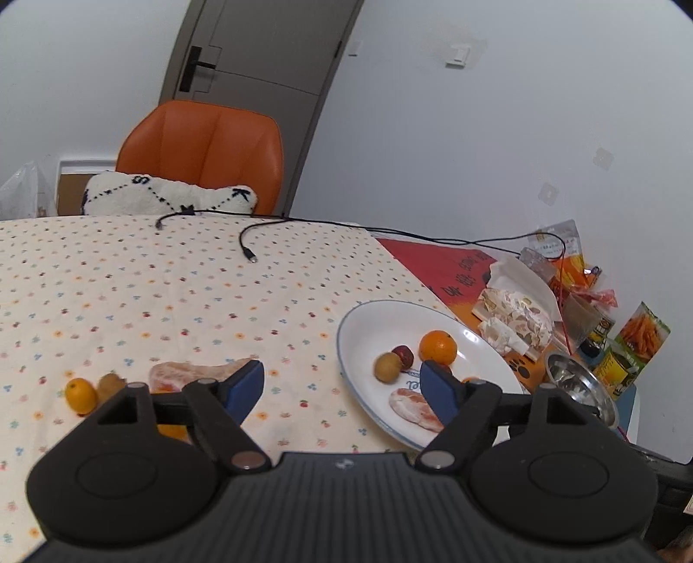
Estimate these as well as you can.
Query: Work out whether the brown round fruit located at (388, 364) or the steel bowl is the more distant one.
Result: Comparing the brown round fruit located at (388, 364) with the steel bowl, the object at greater depth is the steel bowl.
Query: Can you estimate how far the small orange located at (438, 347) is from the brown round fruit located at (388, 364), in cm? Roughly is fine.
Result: A string stretched from the brown round fruit located at (388, 364) to the small orange located at (438, 347) would measure 7 cm.
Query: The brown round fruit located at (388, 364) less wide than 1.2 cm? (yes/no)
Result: No.
